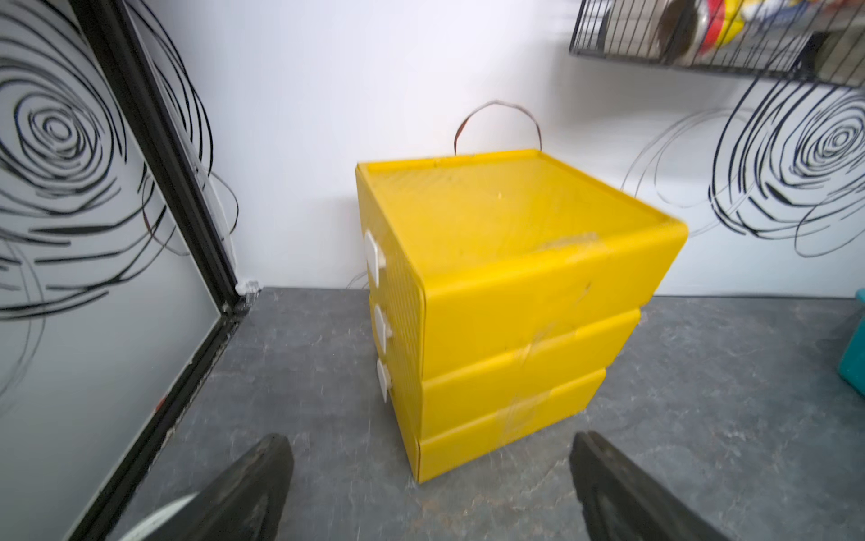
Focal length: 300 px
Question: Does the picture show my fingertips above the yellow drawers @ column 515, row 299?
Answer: no

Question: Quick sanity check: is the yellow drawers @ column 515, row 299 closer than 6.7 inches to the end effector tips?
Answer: yes

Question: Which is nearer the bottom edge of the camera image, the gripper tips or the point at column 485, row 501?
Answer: the point at column 485, row 501

